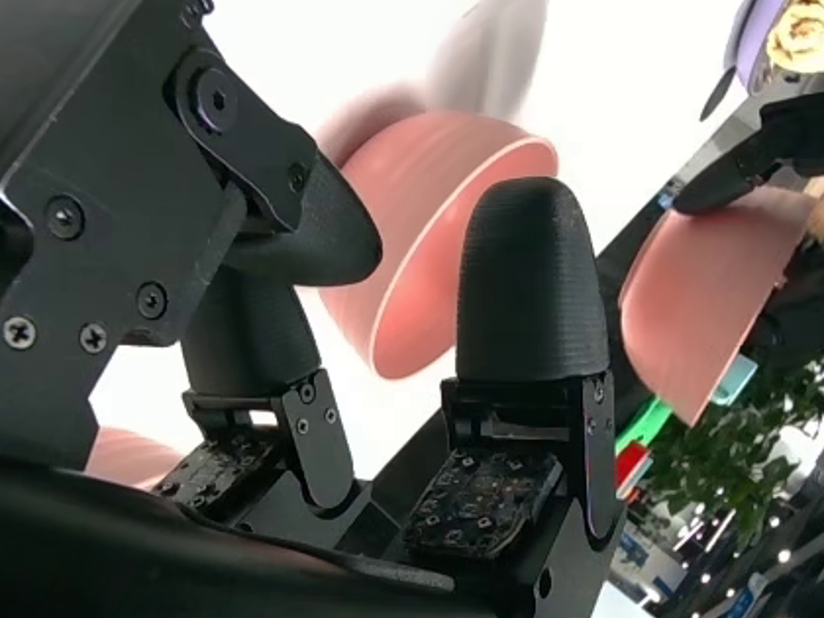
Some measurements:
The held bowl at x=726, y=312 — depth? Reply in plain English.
The range from the camera to the held bowl at x=726, y=312 is 0.344 m.
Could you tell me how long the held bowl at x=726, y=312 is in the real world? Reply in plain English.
The estimated length of the held bowl at x=726, y=312 is 0.107 m.
